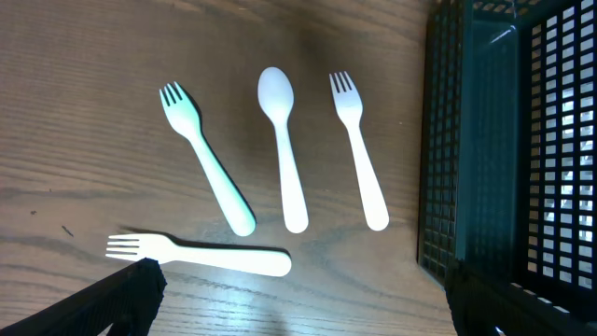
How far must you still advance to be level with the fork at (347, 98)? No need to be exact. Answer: 22 cm
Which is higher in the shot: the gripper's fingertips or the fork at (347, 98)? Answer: the fork at (347, 98)
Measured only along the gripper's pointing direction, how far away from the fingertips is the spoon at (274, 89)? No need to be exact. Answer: 22 cm
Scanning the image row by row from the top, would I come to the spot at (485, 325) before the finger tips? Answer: no
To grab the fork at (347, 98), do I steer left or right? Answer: right
